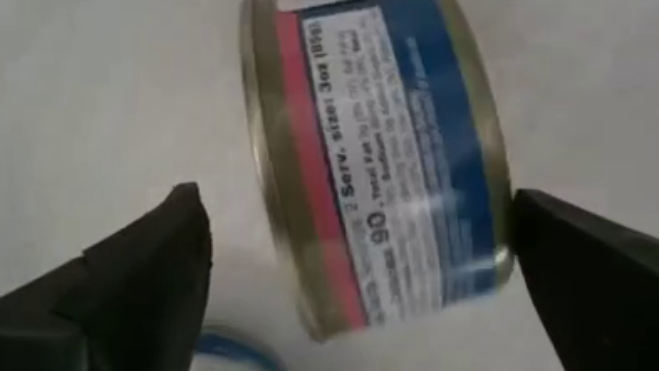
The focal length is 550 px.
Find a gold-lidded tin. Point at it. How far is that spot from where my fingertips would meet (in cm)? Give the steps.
Where the fingertips would meet: pixel (369, 209), depth ≈ 10.9 cm
Gold-lidded tin: pixel (369, 103), depth ≈ 9.6 cm
Forward = object depth - fingertip depth = 9.6 - 10.9 = -1.3 cm
Right of the fingertips ≈ -0.1 cm
Down from the fingertips ≈ -2.1 cm
Distance = sqrt(forward^2 + right^2 + down^2) = sqrt((-1.3)^2 + (-0.1)^2 + (-2.1)^2) = 2.5 cm
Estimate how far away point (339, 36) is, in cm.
10.3
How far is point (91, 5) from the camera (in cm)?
16.2
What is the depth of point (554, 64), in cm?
16.9
